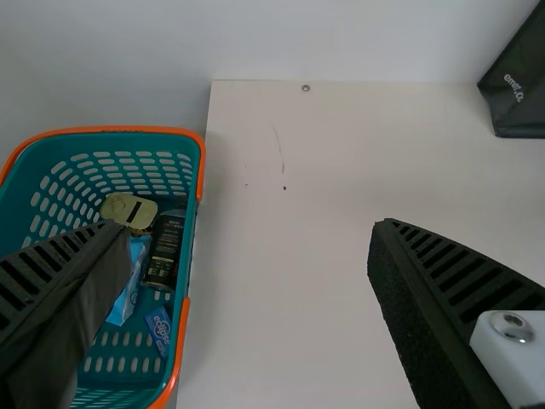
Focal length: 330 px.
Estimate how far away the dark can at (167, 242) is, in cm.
52.5
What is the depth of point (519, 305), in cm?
7.1
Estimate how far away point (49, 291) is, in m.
0.078
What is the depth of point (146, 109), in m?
0.654
